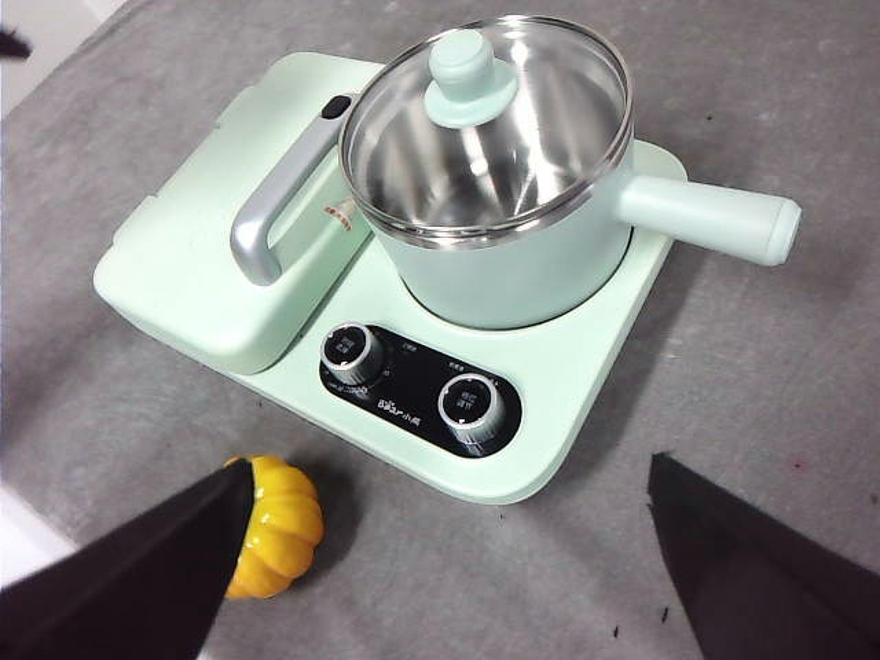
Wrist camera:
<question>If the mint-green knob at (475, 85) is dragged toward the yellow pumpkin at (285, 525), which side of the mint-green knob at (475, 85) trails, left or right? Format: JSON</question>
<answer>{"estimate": "right"}</answer>
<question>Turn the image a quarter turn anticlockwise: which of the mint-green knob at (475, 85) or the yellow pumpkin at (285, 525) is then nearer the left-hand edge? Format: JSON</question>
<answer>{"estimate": "the mint-green knob"}</answer>
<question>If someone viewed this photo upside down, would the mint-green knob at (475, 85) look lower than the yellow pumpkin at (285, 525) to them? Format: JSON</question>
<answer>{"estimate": "yes"}</answer>
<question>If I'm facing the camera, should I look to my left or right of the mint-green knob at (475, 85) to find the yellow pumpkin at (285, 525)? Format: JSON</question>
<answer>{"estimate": "right"}</answer>
